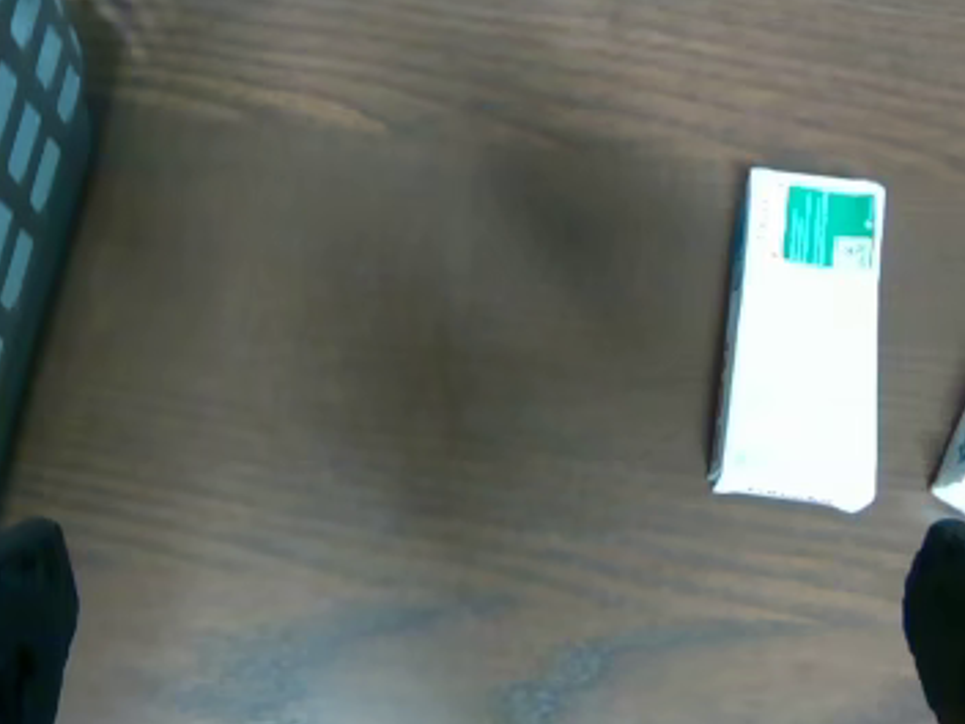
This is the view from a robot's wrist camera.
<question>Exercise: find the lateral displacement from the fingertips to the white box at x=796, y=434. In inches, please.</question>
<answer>4.2 inches to the right or so.</answer>
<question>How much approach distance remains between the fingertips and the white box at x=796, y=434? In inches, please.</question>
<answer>6.9 inches from the fingertips.</answer>
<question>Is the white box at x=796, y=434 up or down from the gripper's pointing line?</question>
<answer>It's down in the gripper's frame.</answer>
